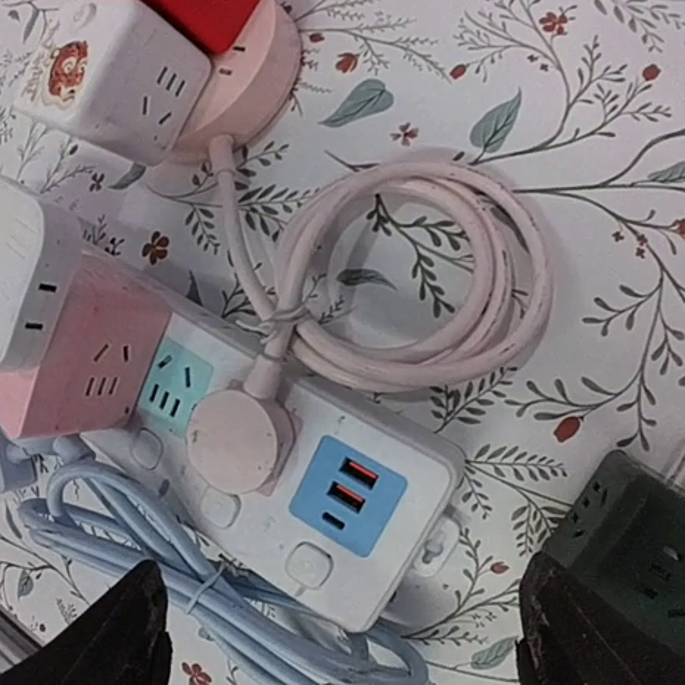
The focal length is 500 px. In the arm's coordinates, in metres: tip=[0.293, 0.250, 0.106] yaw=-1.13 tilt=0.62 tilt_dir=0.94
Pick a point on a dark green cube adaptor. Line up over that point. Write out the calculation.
Dark green cube adaptor: at (660, 559)
Going straight down, the gripper lands at: (410, 507)
Error right in the image ≈ 0.077 m
Error up in the image ≈ -0.011 m
Image right, in the arm's axes = (cos(yaw), sin(yaw)) = (cos(-1.13), sin(-1.13)) = (0.427, -0.904)
Image up, in the arm's axes = (-sin(yaw), cos(yaw)) = (0.904, 0.427)
Move = error right × image right + error up × image up = 0.077 × (0.427, -0.904) + (-0.011) × (0.904, 0.427) = (0.023, -0.074) m
Target = tip + move = (0.293, 0.250) + (0.023, -0.074) = (0.316, 0.176) m
Length of the move = √(0.023² + (-0.074)²) = 0.077 m
Lined up before moving (within 0.02 m)? 0.077 ≥ 0.02, so no
